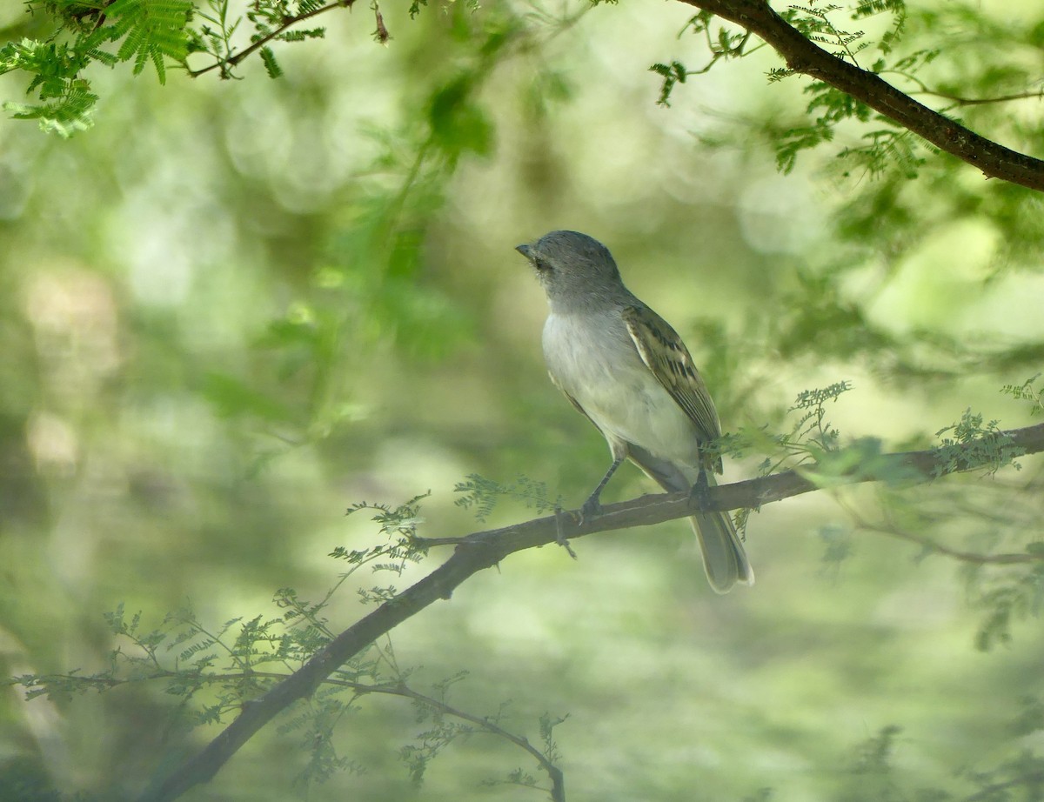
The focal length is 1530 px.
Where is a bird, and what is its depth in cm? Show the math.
Position in the image: (632, 384)
Opposite edges: (547, 234), (741, 582)
Apparent span = √((741 − 547)² + (582 − 234)²) = 398 px
True span ≈ 13.2 cm
Depth = focal length × true span ÷ apparent span = 1530 × 13.2 ÷ 398 = 50.7 cm
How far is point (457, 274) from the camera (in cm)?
68.6
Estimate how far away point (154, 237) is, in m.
0.630
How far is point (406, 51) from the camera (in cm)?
61.7
